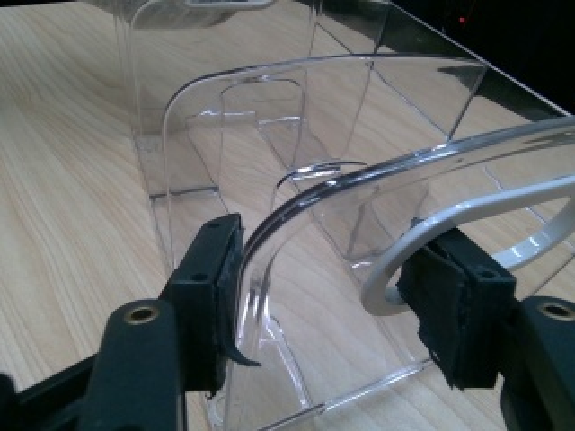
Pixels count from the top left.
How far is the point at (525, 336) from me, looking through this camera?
2.5 in

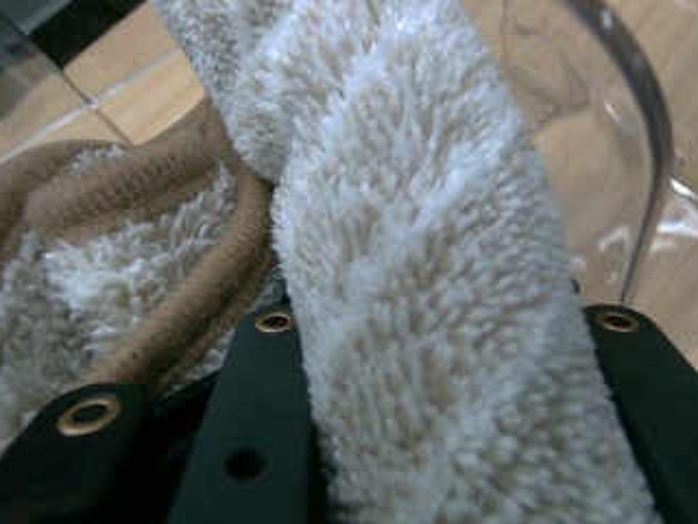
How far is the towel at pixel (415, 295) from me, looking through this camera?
2.5 in

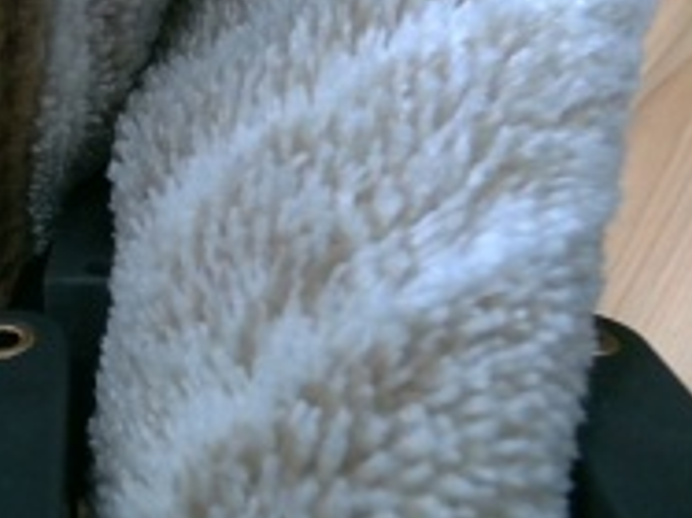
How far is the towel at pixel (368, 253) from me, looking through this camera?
2.6 in

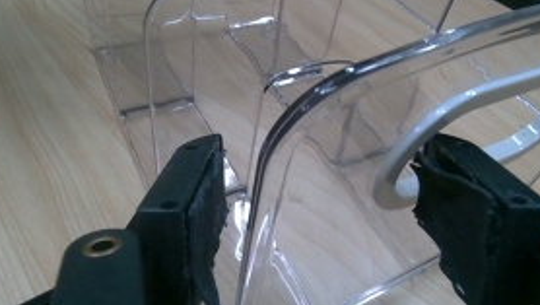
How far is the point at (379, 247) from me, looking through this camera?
8.4 in

